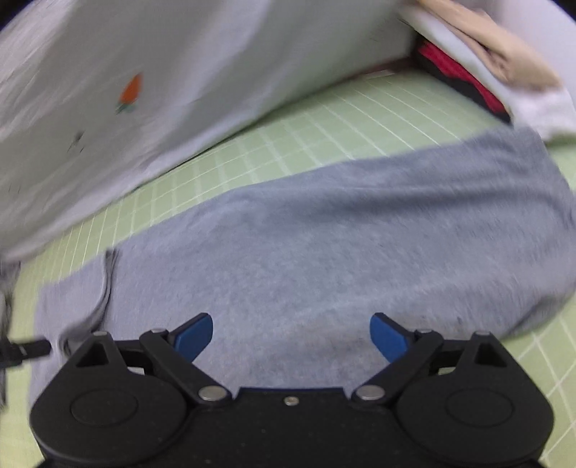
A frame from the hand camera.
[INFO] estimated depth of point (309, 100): 39.4 centimetres.
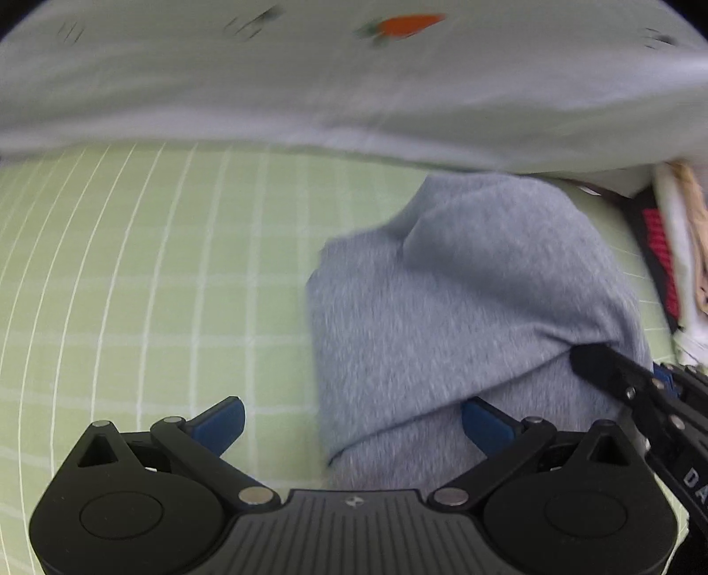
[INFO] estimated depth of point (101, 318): 19.3 centimetres.
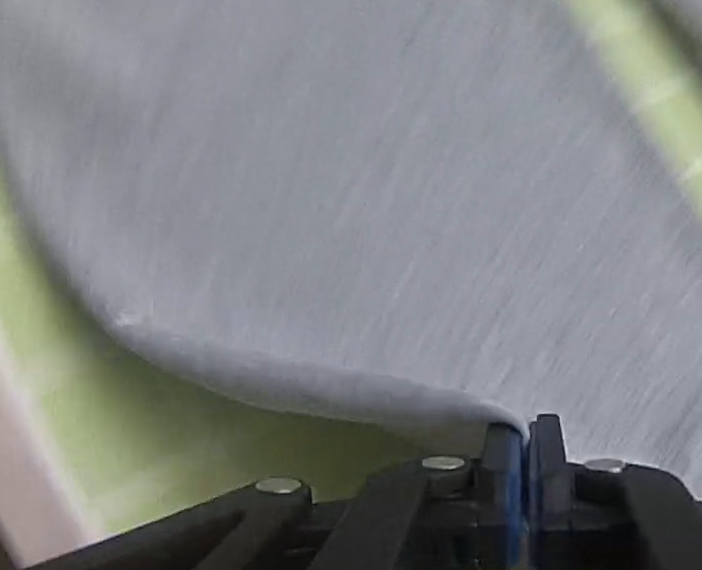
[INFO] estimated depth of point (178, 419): 20.3 centimetres.
